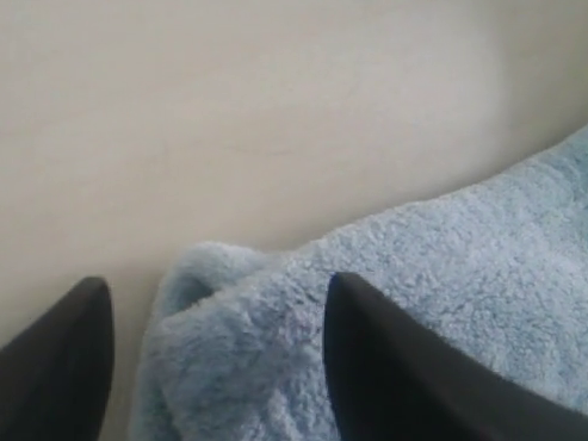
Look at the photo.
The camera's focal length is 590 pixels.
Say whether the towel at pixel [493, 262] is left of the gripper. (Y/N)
N
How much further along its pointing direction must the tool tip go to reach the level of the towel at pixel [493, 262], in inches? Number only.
1.3
